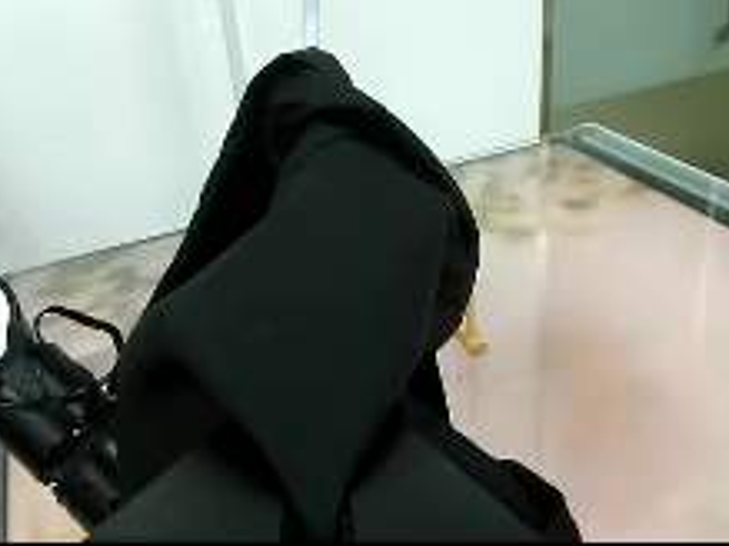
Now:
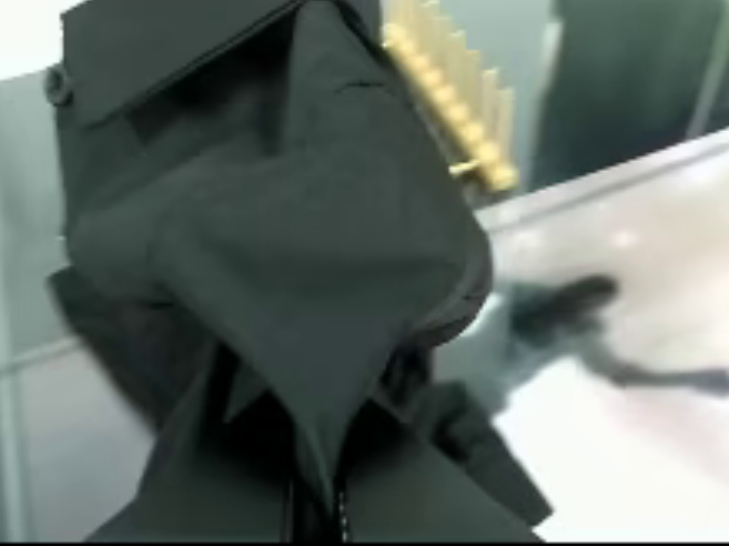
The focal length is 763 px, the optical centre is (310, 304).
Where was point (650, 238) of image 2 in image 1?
[618, 393]
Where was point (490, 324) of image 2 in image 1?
hidden
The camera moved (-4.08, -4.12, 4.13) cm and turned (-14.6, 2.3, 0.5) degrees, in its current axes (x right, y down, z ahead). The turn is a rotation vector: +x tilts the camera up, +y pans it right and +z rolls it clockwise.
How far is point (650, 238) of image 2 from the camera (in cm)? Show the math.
Match in image 1: (618, 393)
Lens distortion: small
With the camera's turn undone = (618, 393) rotated by (14.6, -2.3, -0.5) degrees = (584, 195)
Parallax in x = 584 - 650 = -66 px
Pixels from centre = 584 - 310 = 274 px
Depth = (focal length × move right - pixels from centre × move ahead) / parallax = (763 × (-4.08) - 274 × 4.13) / (-66) = (-3113.04 - 1131.62) / (-66) = -4244.66 / (-66) = 64.3 cm
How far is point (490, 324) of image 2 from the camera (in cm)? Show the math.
Match in image 1: hidden, so can't triangulate
Estimated depth ≈ 58.4 cm
